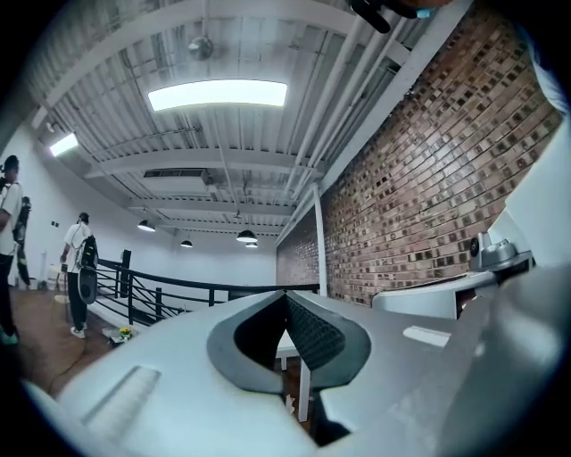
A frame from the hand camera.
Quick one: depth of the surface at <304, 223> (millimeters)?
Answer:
3014 mm
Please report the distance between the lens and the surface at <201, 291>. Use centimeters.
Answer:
497.5 cm
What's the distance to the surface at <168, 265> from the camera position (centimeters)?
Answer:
465.4 cm
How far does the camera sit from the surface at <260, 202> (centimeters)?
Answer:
371.0 cm
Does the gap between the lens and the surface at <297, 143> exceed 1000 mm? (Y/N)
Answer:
Y
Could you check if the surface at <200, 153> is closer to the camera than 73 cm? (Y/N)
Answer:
N
